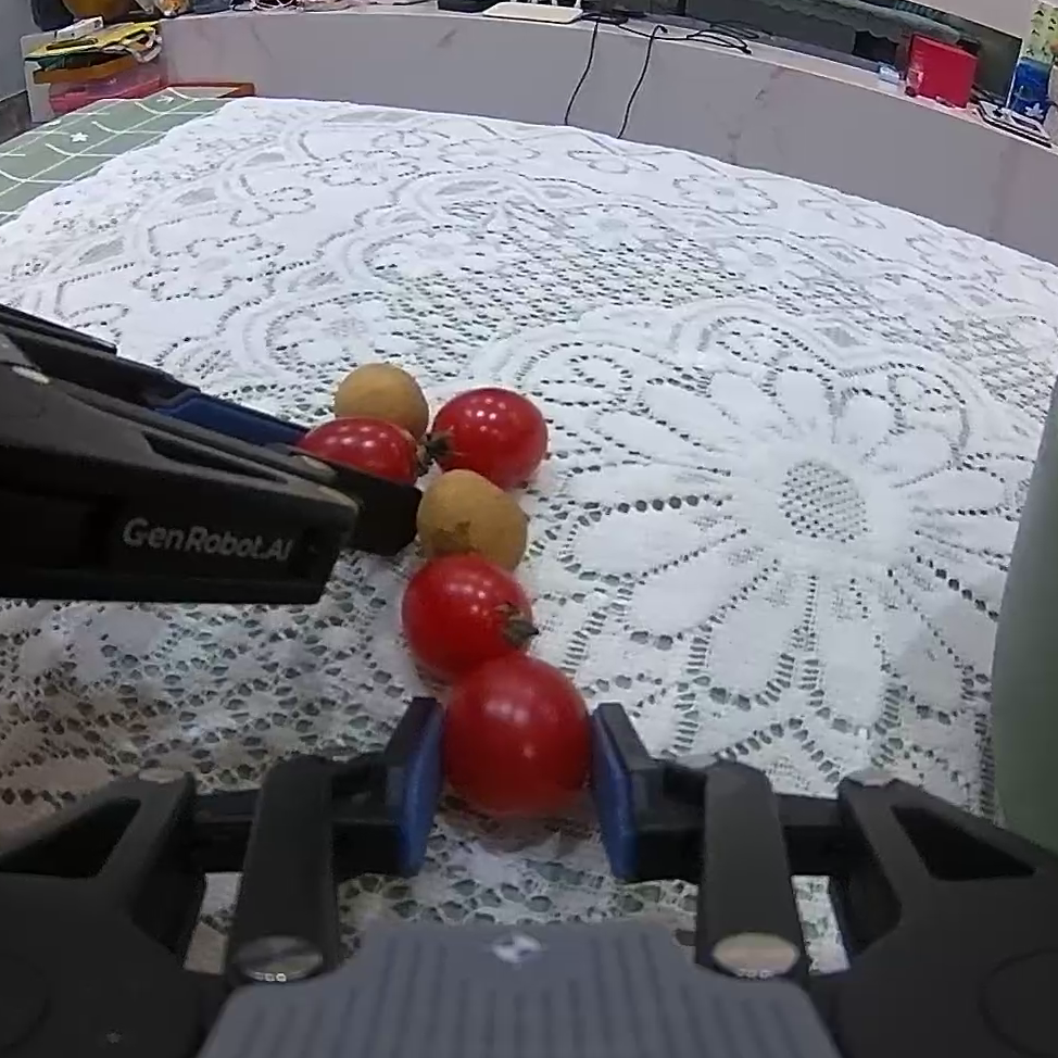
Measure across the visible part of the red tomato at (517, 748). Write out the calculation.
Actual span ≈ 2.9 cm
Edges: (517, 653), (517, 816)
Span in the image = 816 - 653 = 163 px
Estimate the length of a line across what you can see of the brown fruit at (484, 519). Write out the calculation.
Actual span ≈ 2.6 cm
Edges: (418, 508), (527, 527)
Span in the image = √((527 - 418)² + (527 - 508)²) = 111 px
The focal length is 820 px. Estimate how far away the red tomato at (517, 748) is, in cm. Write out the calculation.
Distance from the camera = focal length · actual span / span in the image = 820 · 2.9 / 163 = 14.6 cm
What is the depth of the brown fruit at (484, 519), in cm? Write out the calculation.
Distance from the camera = focal length · actual span / span in the image = 820 · 2.6 / 111 = 19.2 cm
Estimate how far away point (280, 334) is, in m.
0.289
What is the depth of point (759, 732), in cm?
17.5
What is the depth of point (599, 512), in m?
0.226
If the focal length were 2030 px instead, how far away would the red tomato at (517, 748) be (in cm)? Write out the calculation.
Distance from the camera = focal length · actual span / span in the image = 2030 · 2.9 / 163 = 36.1 cm
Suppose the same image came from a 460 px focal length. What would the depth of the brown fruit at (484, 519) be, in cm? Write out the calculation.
Distance from the camera = focal length · actual span / span in the image = 460 · 2.6 / 111 = 10.8 cm
